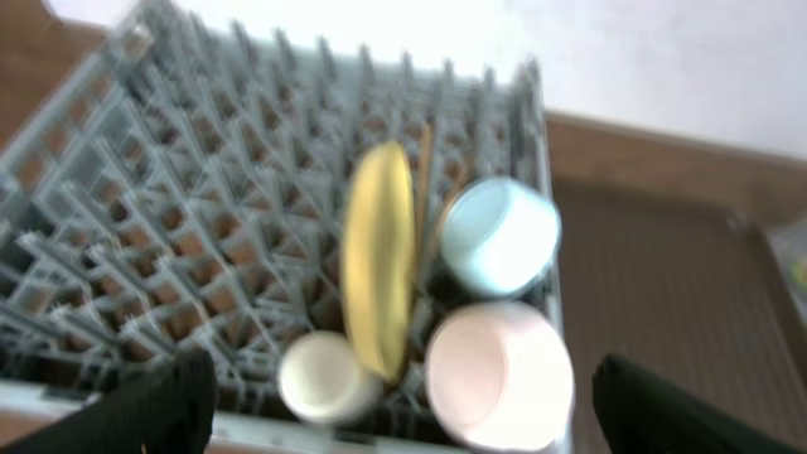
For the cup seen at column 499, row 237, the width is 10.9 centimetres.
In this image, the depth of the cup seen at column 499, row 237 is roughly 34.9 centimetres.
